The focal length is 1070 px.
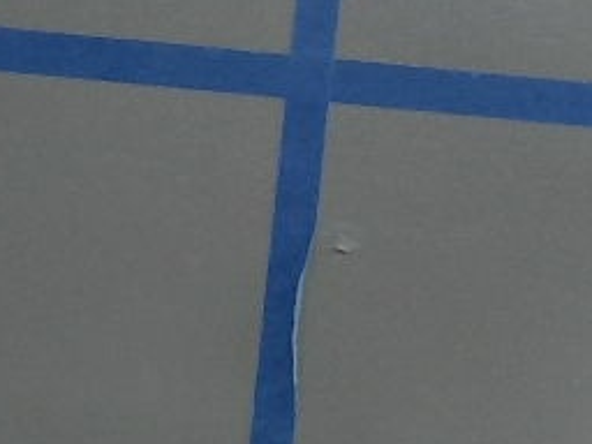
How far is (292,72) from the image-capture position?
0.245 m

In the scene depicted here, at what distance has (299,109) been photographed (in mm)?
245

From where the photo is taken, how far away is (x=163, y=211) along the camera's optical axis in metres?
0.245

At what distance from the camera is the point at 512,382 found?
0.249 m

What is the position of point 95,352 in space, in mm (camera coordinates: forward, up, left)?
(245, -30, 46)

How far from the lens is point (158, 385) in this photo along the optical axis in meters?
0.246

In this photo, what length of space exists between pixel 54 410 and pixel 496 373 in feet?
0.333

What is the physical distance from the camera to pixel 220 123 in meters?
0.245

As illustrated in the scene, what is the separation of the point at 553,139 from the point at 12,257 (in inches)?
5.02

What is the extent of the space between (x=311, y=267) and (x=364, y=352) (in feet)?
0.076

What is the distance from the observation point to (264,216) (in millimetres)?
246

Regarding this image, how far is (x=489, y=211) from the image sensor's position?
0.248 meters

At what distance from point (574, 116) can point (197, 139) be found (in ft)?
0.286

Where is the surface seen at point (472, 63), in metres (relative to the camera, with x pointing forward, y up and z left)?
(0.246, 0.037, -0.041)

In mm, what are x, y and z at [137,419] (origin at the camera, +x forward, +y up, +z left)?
(246, -45, 36)

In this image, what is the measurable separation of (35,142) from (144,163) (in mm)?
25

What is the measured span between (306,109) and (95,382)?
0.259 feet

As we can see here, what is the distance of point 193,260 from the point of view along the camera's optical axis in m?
0.245
